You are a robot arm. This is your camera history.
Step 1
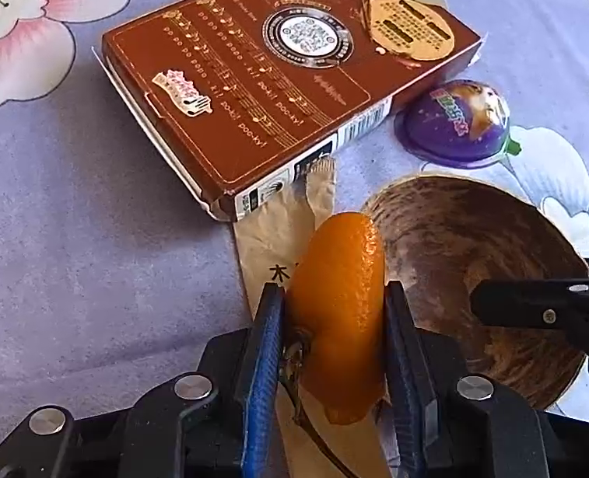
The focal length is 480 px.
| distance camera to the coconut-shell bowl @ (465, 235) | 20.0 centimeters |
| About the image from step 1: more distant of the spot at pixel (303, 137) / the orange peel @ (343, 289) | the spot at pixel (303, 137) |
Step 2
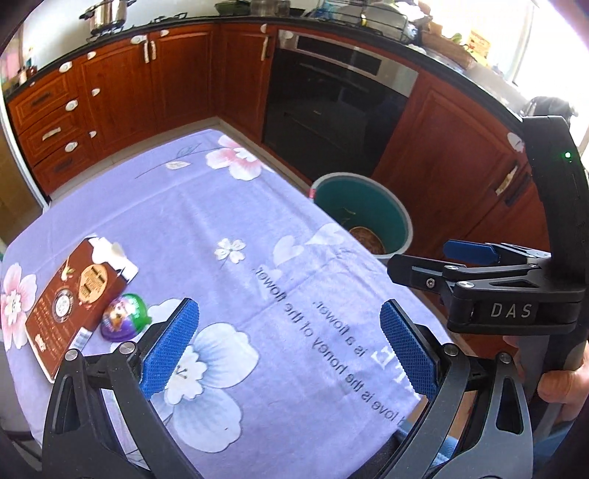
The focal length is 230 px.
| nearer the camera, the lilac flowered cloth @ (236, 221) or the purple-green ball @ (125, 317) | the purple-green ball |
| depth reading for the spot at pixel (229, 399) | 17.6 centimeters |
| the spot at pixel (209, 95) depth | 114.9 centimeters |
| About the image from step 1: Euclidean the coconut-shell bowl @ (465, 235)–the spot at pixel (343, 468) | 11.0 centimeters |
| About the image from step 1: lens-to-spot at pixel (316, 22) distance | 21.5 centimeters |
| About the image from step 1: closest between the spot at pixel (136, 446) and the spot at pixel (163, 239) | the spot at pixel (136, 446) |
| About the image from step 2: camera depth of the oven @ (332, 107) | 69.0 centimeters |
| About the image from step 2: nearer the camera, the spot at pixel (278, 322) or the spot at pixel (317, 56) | the spot at pixel (278, 322) |
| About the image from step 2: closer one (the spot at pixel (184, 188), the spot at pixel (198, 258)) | the spot at pixel (198, 258) |
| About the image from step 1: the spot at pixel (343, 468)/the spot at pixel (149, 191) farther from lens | the spot at pixel (149, 191) |
